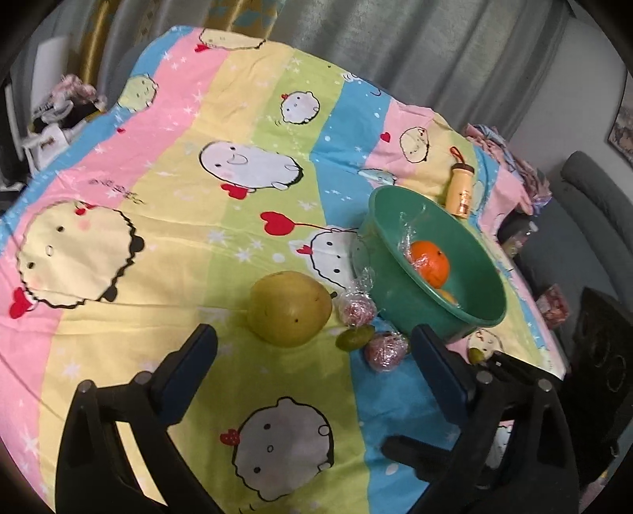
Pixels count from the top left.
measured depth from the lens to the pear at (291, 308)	5.9 inches
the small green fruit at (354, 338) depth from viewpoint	7.4 inches
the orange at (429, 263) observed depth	10.2 inches
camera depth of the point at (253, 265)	8.5 inches
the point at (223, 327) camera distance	6.5 inches
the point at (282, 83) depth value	14.6 inches
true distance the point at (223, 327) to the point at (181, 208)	5.6 inches
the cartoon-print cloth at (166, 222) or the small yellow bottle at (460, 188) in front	the cartoon-print cloth
